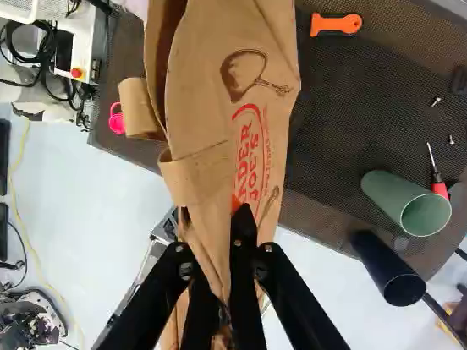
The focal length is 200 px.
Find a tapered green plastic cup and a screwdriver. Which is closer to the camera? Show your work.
Tapered green plastic cup: at (419, 210), depth ~ 41.9 cm
Screwdriver: at (436, 183), depth ~ 49.8 cm
Comparison: 41.9 < 49.8
Answer: tapered green plastic cup
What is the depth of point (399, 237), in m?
0.562
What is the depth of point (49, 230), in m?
1.538
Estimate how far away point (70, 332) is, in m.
1.846
